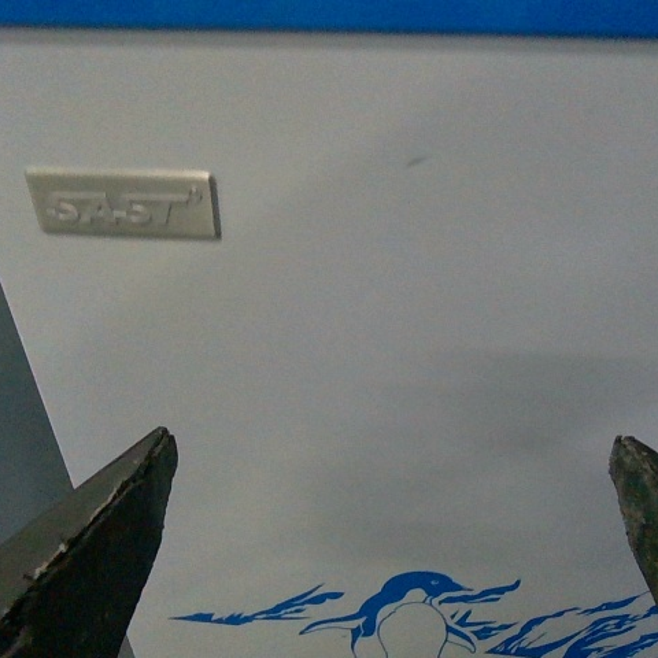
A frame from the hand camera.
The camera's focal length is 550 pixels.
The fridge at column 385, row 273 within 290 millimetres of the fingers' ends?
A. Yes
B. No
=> A
